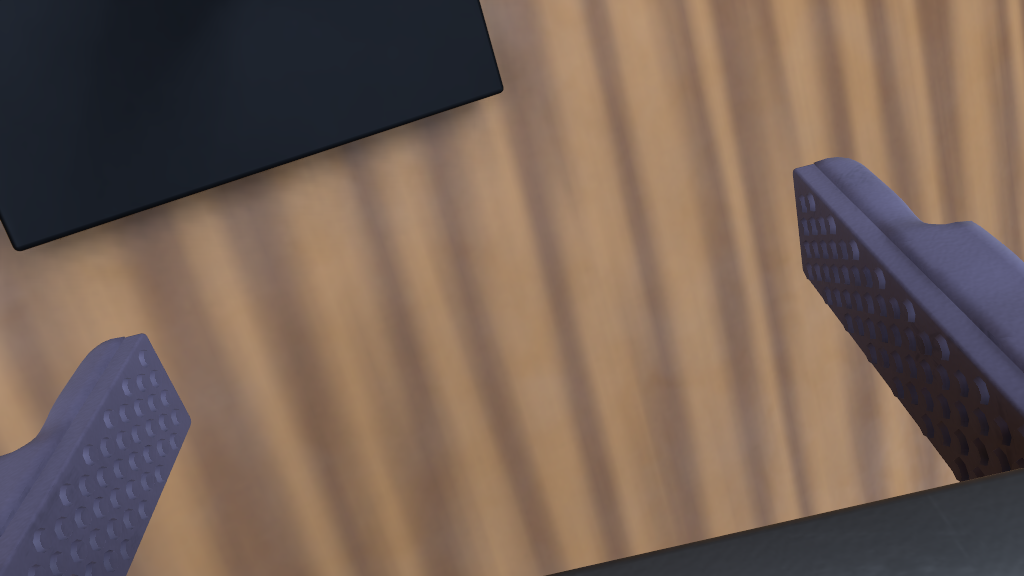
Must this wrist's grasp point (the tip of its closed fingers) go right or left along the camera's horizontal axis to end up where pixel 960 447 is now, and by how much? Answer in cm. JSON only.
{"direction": "right", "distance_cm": 5.7}

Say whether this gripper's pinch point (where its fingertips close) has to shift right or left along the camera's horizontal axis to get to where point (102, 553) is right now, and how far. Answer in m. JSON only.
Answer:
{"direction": "left", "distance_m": 0.051}

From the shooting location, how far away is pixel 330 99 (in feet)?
1.04

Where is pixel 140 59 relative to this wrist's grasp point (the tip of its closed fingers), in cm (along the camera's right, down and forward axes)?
(-11.4, -7.6, 13.5)

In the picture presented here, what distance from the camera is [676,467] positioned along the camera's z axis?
0.44 meters

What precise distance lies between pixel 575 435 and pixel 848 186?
294 mm

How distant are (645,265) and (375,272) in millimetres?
131

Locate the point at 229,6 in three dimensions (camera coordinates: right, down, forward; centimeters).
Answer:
(-9.4, -9.4, 29.7)

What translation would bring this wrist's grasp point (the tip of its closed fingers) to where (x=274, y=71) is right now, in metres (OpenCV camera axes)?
(-0.075, -0.077, 0.154)

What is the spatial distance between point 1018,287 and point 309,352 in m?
0.29

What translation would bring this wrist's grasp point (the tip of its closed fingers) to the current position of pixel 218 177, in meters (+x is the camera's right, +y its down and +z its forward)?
(-0.094, -0.040, 0.151)

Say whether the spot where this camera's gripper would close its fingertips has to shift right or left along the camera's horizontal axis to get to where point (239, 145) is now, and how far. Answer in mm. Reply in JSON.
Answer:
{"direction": "left", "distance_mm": 87}

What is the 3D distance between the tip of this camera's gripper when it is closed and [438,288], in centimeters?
22.1

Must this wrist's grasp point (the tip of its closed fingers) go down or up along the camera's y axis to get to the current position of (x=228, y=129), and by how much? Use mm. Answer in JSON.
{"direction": "up", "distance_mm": 56}

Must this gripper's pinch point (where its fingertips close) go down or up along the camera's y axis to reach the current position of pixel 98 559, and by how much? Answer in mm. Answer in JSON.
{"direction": "down", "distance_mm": 35}

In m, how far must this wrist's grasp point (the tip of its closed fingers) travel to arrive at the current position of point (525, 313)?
0.24

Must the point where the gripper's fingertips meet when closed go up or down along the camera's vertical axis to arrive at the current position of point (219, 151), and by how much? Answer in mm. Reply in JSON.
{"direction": "up", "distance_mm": 49}

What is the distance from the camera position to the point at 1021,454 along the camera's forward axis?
88 millimetres

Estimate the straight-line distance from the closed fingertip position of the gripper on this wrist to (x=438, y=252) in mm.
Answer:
220

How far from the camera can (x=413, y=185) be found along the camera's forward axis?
361 mm
